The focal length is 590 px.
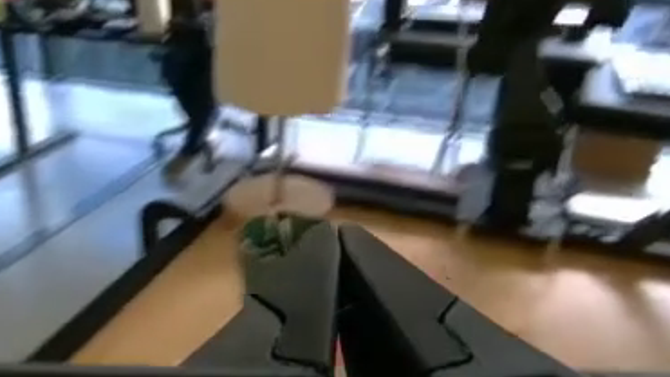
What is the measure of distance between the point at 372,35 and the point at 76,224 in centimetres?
169.8

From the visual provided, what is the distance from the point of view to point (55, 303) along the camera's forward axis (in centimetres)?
190.9

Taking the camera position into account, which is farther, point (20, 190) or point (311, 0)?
point (20, 190)

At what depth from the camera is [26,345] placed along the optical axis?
1.720 meters

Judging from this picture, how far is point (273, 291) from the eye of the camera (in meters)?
0.077

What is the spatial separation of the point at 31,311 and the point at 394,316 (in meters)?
2.099

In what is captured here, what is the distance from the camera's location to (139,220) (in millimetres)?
724

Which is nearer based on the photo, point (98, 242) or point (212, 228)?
point (212, 228)

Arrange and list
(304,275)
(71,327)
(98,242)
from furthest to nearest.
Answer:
(98,242)
(71,327)
(304,275)

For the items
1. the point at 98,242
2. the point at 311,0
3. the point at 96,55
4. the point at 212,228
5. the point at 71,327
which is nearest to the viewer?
the point at 71,327

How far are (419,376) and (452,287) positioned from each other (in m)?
0.618

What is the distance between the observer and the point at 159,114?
372.4 centimetres

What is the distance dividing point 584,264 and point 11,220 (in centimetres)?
234.1

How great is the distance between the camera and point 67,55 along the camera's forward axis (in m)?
3.925

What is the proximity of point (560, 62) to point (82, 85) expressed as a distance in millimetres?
3699

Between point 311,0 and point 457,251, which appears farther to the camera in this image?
point 457,251

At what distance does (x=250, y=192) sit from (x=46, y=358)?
0.338 m

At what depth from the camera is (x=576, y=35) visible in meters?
1.250

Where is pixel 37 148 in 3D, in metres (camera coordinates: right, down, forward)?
(-1.618, -0.212, 3.018)

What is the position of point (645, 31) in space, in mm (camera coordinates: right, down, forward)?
(1682, -861, 3292)

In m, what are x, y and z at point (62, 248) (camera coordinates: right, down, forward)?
(-1.073, 0.236, 2.219)

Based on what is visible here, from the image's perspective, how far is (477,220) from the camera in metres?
0.772

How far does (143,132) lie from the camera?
3.400 m
